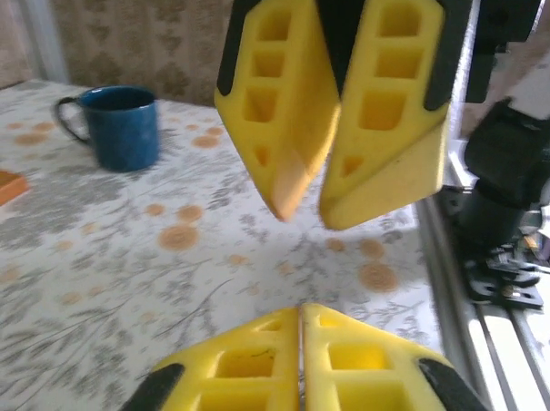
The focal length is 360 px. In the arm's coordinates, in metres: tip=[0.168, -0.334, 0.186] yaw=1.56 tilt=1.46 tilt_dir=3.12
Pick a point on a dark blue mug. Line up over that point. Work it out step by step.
Dark blue mug: at (120, 113)
Going straight down, the gripper lands: below the image
Gap right in the image ≈ -0.192 m
Gap up in the image ≈ 0.320 m
Image right, in the arm's axes = (cos(yaw), sin(yaw)) = (cos(1.56), sin(1.56)) = (0.011, 1.000)
Image up, in the arm's axes = (-sin(yaw), cos(yaw)) = (-1.000, 0.011)
Move = gap right · image right + gap up · image up = -0.192 · (0.011, 1.000) + 0.320 · (-1.000, 0.011) = (-0.322, -0.188) m
Target = tip + move = (0.168, -0.334) + (-0.322, -0.188) = (-0.154, -0.522) m
Distance to move = √((-0.322)² + (-0.188)²) = 0.373 m
Lined up to begin with (within 0.02 m)? 0.373 ≥ 0.02, so no
